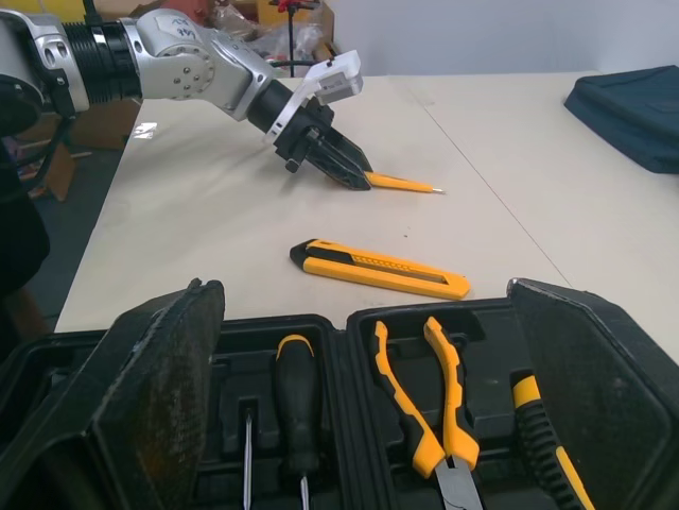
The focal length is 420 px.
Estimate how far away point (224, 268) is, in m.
0.33
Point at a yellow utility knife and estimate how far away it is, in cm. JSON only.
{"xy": [319, 257], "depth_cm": 32.9}
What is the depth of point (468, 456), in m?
0.21
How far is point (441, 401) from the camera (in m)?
0.23
